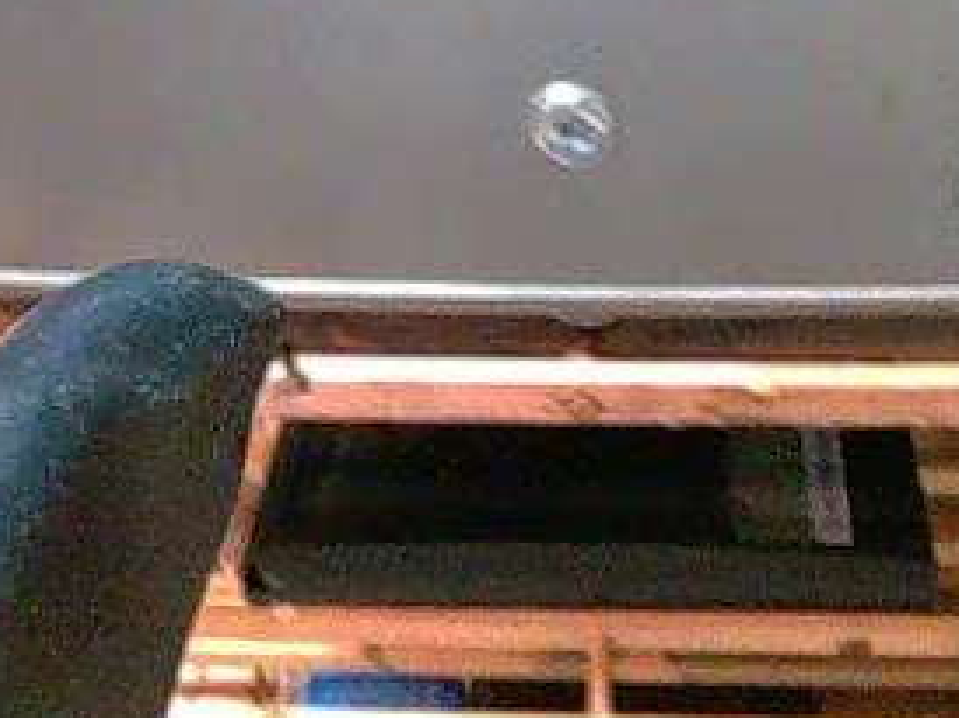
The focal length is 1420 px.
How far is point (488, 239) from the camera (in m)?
0.344
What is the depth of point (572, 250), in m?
0.344
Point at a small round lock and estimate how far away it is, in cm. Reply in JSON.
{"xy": [572, 117], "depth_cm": 32.7}
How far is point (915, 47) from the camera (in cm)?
31.6
